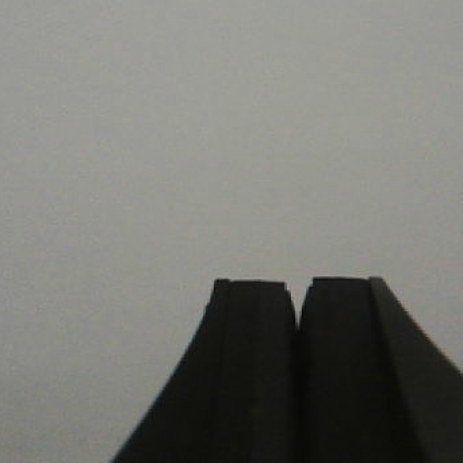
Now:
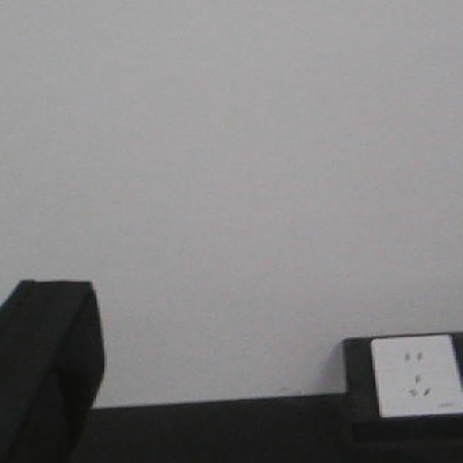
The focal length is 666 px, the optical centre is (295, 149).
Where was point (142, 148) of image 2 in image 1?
[111, 237]
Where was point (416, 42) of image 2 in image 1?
[378, 148]
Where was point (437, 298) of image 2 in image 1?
hidden
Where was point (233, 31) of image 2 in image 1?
[207, 130]
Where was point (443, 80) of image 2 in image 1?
[402, 184]
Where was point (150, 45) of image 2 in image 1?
[127, 139]
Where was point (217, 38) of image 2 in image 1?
[191, 135]
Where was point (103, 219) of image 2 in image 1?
[66, 307]
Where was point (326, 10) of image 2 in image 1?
[296, 114]
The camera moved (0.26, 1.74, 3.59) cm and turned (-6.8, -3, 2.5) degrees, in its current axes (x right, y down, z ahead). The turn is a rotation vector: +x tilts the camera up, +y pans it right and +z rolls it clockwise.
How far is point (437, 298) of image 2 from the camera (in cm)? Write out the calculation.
In image 1: hidden, so can't triangulate
Depth by eye ≈ 74.2 cm
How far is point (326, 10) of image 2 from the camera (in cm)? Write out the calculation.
In image 1: (296, 114)
Lens distortion: small
With the camera's turn undone = (296, 114) rotated by (6.8, 3, -2.5) degrees = (328, 33)
Shift in y = 33 − 10 = 23 px
Pixels from centre = 33 − 149 = -116 px
Depth = (focal length × move down − pixels from centre × move ahead) / shift = (666 × 1.74 − (-116) × 3.59) / 23 = (1158.84 − (-416.44)) / 23 = 1575.28 / 23 = 68.5 cm
